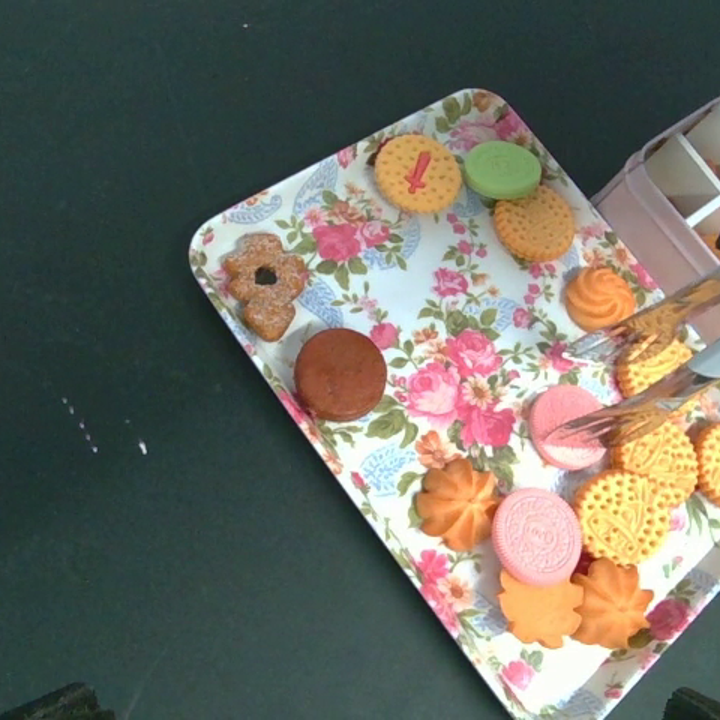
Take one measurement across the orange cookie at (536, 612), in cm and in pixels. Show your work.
Physical span ≈ 2.4 cm
Opposite edges: (532, 641), (541, 587)
Apparent span = √((541 - 532)² + (641 - 587)²) = 55 px
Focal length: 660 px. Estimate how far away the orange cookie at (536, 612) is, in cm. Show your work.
Distance = focal length × physical span / apparent span = 660 × 2.4 / 55 = 28.8 cm
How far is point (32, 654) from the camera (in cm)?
26.3
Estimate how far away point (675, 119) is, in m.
0.43
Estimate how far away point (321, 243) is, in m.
0.34
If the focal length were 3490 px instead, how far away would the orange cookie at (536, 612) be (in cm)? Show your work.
Distance = focal length × physical span / apparent span = 3490 × 2.4 / 55 = 152.3 cm
